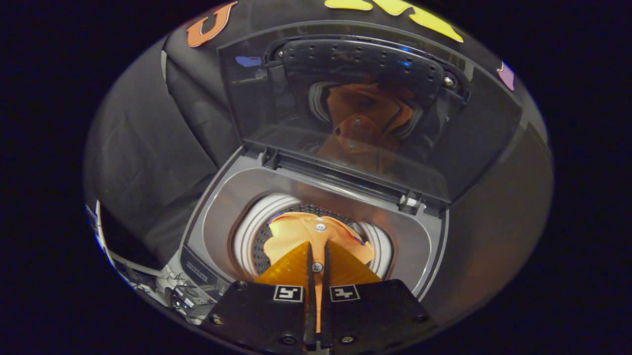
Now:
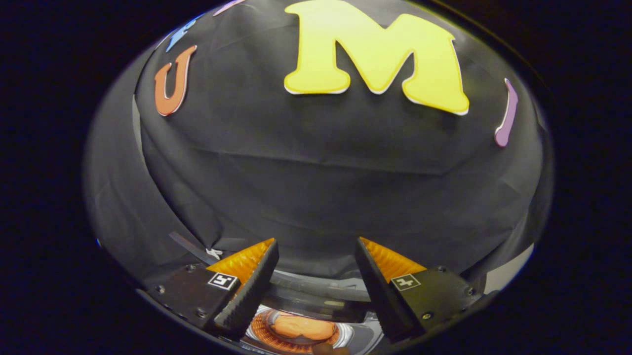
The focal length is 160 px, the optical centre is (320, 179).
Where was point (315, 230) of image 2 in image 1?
hidden
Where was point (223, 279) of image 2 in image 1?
on the gripper
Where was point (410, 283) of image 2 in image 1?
on the gripper
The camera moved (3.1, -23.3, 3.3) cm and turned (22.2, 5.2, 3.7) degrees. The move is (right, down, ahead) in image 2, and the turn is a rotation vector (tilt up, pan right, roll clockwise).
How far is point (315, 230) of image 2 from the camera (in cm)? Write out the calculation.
Match in image 1: hidden, so can't triangulate
Depth by eye ≈ 49.1 cm
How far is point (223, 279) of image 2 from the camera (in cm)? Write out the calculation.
Match in image 1: it moves with the camera, so can't triangulate
Depth by eye ≈ 6.3 cm
